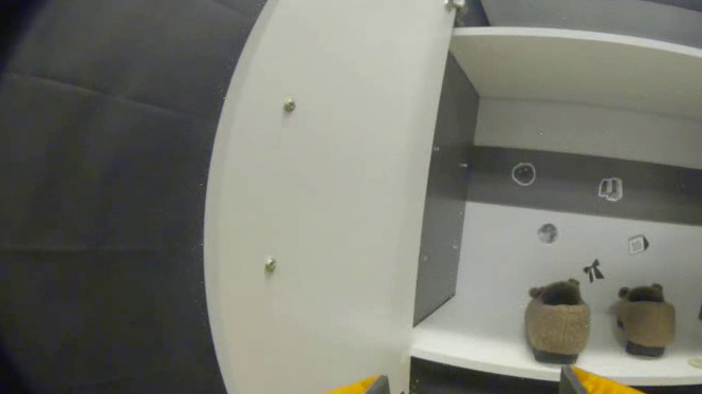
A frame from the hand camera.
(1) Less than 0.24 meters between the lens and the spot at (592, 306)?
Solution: No
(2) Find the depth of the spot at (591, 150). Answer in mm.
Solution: 569
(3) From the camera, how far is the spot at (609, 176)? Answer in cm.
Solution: 54.5
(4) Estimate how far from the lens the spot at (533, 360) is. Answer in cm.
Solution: 39.8
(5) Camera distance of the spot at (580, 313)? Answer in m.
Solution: 0.389
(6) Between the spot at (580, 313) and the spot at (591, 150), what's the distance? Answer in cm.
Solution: 40.4
